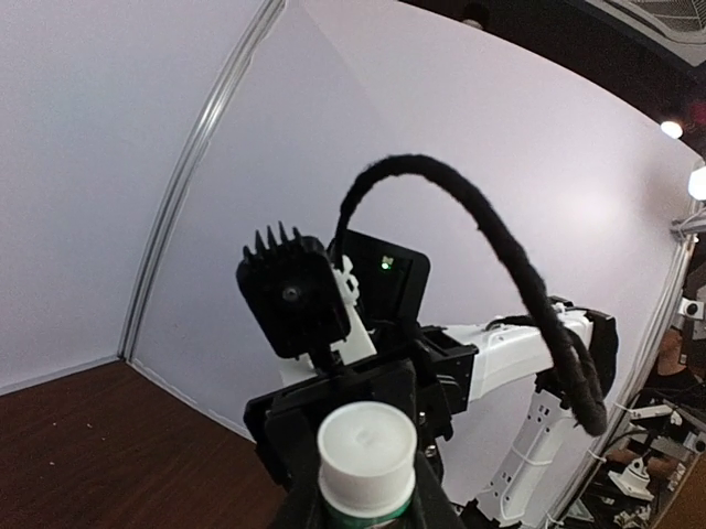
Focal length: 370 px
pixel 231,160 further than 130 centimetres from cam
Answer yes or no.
no
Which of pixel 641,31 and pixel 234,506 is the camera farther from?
pixel 641,31
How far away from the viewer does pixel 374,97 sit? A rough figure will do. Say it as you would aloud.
sixty-seven centimetres
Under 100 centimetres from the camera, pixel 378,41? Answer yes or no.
yes
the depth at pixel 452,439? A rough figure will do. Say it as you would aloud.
sixty-six centimetres
